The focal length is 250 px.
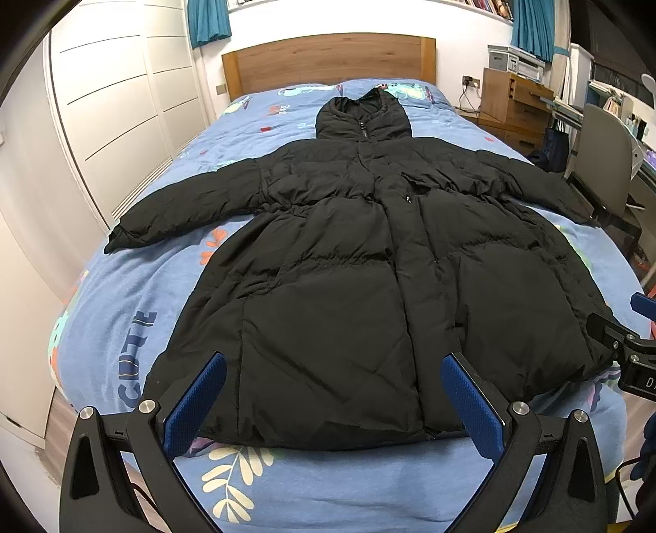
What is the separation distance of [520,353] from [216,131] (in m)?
1.326

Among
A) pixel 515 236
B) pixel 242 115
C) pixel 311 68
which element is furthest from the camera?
pixel 311 68

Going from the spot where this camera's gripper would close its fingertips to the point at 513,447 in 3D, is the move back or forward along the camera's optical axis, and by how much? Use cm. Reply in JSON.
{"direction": "back", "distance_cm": 8.5}

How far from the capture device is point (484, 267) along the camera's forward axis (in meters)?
0.228

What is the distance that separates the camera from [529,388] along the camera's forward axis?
0.157m

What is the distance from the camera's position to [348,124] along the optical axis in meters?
0.596

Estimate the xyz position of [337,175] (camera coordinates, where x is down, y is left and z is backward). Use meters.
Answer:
(-0.182, -0.009, -0.421)

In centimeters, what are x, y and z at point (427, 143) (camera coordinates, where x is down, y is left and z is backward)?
(-33.6, -23.4, -53.0)

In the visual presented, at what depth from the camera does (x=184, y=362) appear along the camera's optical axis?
0.192m

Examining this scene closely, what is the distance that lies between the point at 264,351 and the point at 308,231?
0.494ft

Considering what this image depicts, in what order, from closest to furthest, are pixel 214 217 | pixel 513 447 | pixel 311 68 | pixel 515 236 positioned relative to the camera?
1. pixel 513 447
2. pixel 515 236
3. pixel 214 217
4. pixel 311 68

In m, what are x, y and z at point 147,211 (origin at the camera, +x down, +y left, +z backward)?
(-0.132, 0.364, -0.386)

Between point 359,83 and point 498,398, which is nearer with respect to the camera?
point 498,398

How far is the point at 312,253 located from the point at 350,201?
0.107 m

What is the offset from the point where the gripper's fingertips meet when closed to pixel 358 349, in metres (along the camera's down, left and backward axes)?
(0.024, -0.022, -0.072)

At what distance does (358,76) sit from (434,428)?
2044mm

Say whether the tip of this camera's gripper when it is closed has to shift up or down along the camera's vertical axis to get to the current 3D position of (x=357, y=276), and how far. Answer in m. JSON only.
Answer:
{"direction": "up", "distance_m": 0.037}

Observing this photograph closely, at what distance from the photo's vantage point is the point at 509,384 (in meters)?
0.165

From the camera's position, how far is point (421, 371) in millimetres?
193

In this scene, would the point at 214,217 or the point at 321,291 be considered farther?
the point at 214,217

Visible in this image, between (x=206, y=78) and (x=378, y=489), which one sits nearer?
(x=378, y=489)

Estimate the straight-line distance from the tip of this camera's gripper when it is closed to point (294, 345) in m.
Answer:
0.084

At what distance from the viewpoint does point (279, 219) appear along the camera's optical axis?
1.120 feet

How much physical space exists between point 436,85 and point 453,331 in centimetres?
212.1

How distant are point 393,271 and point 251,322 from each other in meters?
0.151

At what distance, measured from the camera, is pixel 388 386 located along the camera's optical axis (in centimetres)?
18.5

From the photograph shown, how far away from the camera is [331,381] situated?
18.6cm
